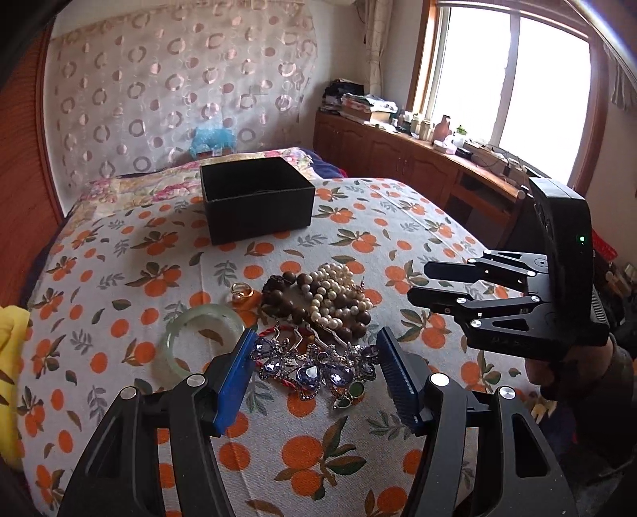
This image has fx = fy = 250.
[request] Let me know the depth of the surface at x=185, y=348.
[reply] ~16.9 cm.
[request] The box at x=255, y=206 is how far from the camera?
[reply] ~25.5 cm.
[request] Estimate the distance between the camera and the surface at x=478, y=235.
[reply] ~144.7 cm.
